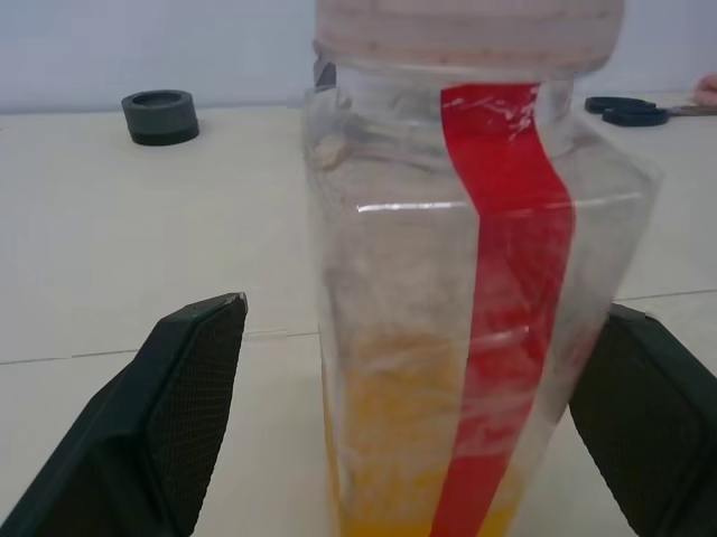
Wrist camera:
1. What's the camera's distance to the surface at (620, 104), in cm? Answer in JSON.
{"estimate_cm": 44.5}
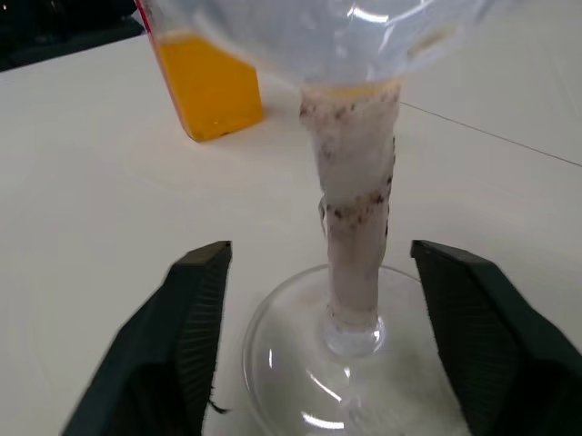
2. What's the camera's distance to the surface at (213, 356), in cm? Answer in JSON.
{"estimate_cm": 7.7}
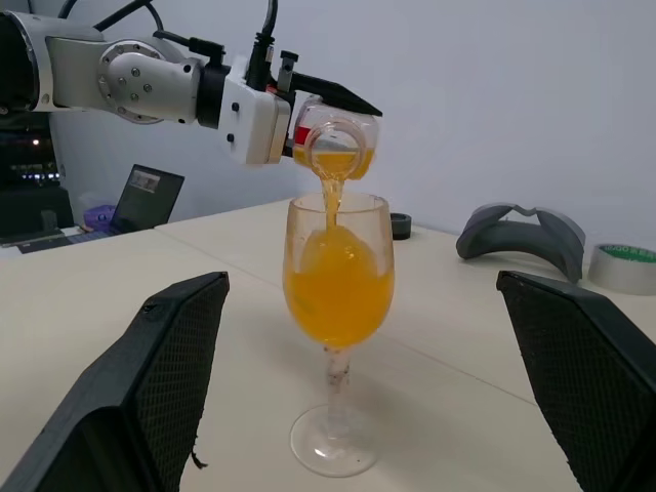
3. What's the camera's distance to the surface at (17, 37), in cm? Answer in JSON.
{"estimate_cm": 25.1}
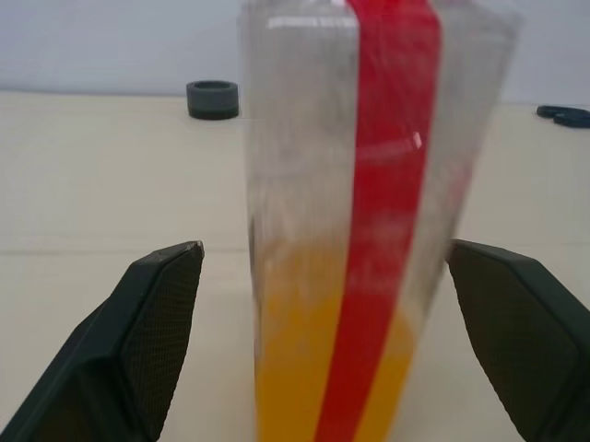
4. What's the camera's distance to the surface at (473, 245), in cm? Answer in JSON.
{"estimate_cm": 8.5}
